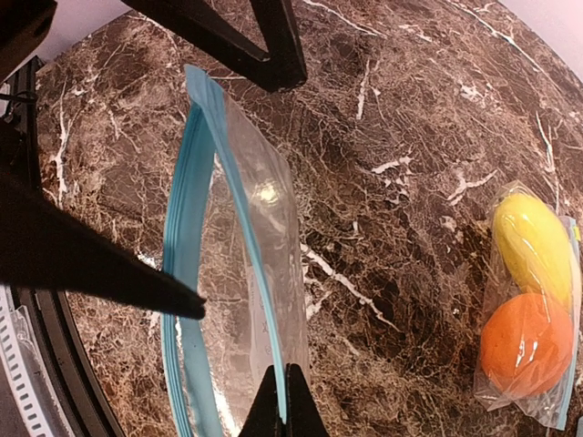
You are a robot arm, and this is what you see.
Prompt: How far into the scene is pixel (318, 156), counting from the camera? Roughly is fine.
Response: Approx. 26 cm

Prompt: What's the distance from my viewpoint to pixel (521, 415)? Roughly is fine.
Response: Approx. 18 cm

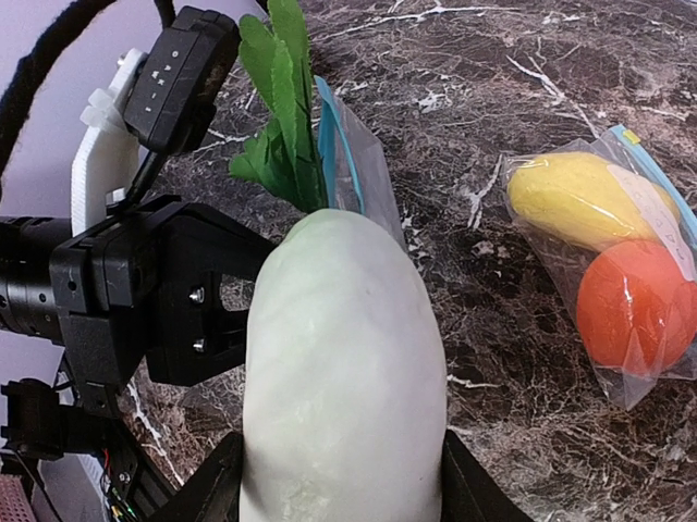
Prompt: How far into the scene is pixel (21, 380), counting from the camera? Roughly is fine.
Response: Approx. 30 cm

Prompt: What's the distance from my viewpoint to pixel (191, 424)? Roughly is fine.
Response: Approx. 33 cm

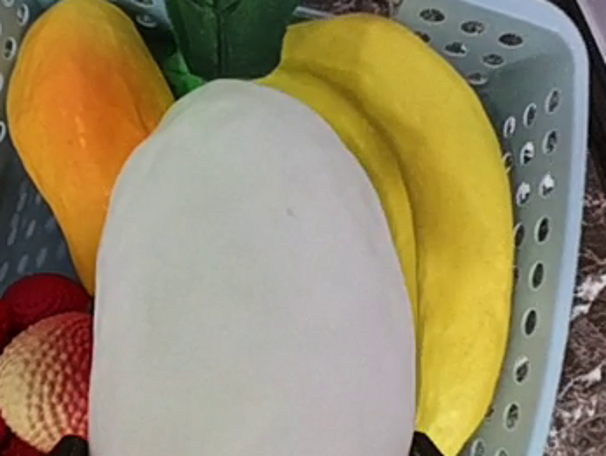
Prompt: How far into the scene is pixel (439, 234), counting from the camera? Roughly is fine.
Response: Approx. 18 cm

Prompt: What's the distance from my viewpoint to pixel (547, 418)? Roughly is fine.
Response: Approx. 16 cm

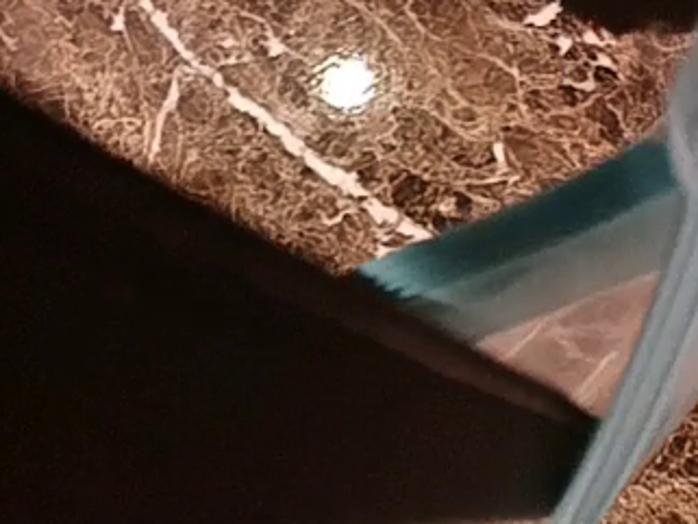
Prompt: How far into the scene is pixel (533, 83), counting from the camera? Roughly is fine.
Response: Approx. 26 cm

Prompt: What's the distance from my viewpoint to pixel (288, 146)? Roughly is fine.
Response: Approx. 27 cm

